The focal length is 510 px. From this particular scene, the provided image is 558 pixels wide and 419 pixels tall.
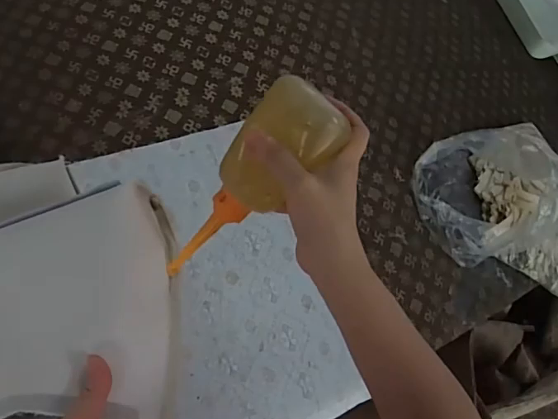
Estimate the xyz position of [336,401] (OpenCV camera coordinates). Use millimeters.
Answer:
(95, 266, 702)

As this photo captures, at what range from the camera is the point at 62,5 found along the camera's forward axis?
0.760m

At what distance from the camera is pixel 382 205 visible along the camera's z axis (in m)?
0.847

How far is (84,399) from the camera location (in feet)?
1.061

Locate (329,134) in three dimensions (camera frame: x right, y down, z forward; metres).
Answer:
(0.040, -0.056, 0.378)

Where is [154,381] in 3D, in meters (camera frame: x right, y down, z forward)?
(-0.094, 0.132, 0.367)

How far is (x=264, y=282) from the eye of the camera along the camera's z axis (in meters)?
0.714

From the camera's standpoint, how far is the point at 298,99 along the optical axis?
38.7 centimetres

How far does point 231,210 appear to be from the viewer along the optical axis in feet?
1.318

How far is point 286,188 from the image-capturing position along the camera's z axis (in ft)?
1.191

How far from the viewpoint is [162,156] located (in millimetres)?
723

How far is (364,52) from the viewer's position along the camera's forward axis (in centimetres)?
97.1
